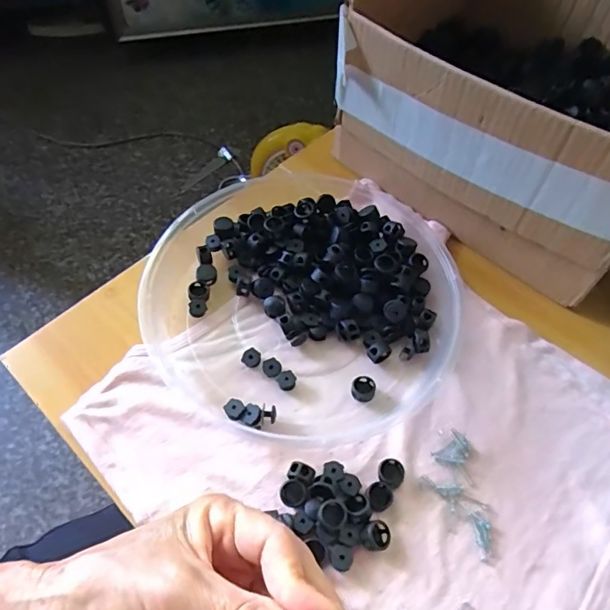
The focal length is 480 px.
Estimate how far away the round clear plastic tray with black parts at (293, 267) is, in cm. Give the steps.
Edge pixels: (138, 307), (461, 307)
True size: about 25.1 cm
Apparent size = 461 - 138 = 323 px
Distance = focal length * true size / apparent size = 480 * 25.1 / 323 = 37.3 cm
